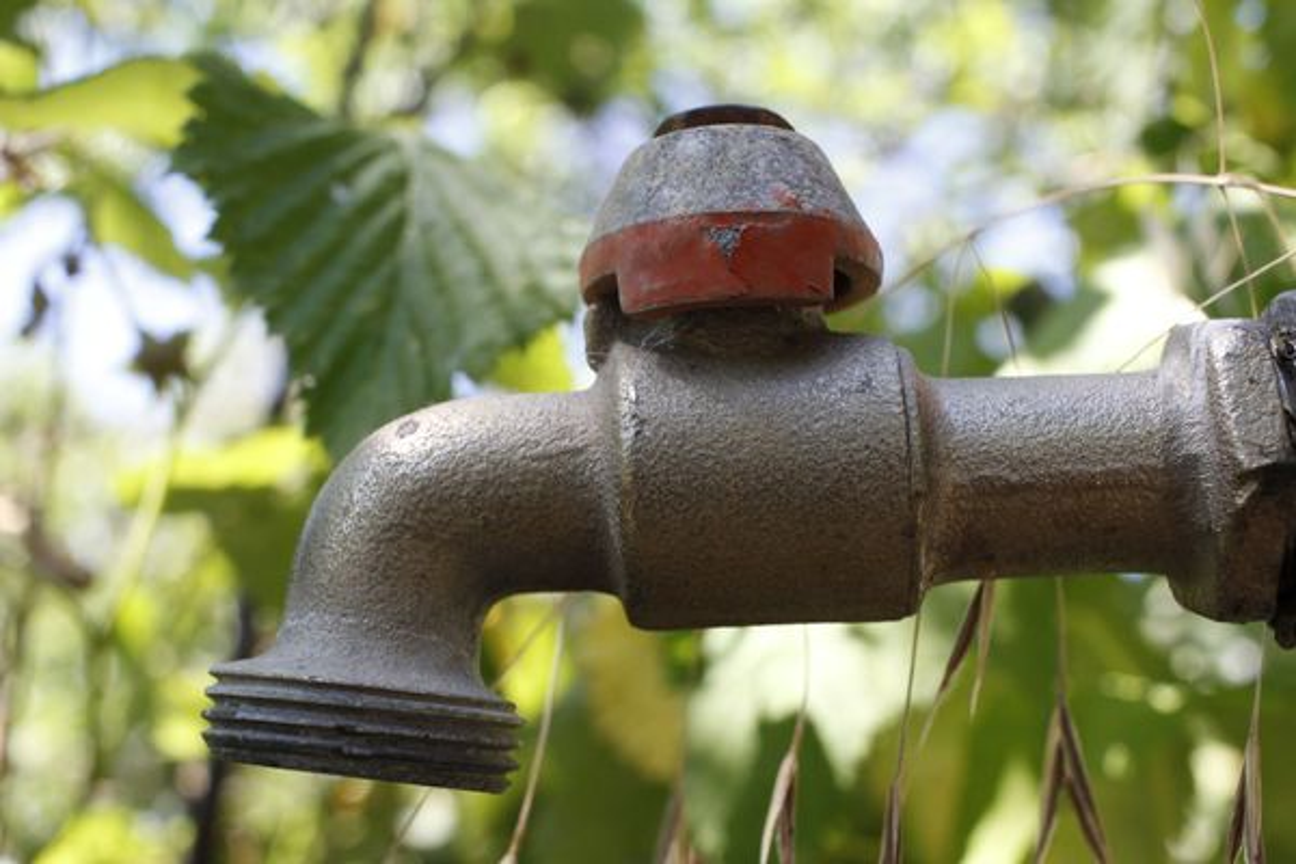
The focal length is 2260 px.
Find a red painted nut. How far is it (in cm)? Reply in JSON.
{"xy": [729, 221], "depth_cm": 19.2}
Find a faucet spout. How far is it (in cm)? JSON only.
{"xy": [420, 592], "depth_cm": 19.3}
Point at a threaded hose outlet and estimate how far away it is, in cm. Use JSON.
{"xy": [361, 731], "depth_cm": 18.3}
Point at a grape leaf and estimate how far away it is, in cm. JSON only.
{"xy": [370, 251], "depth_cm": 28.1}
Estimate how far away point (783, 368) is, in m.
0.195
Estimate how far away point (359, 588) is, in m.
0.192
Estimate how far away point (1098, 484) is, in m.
0.192
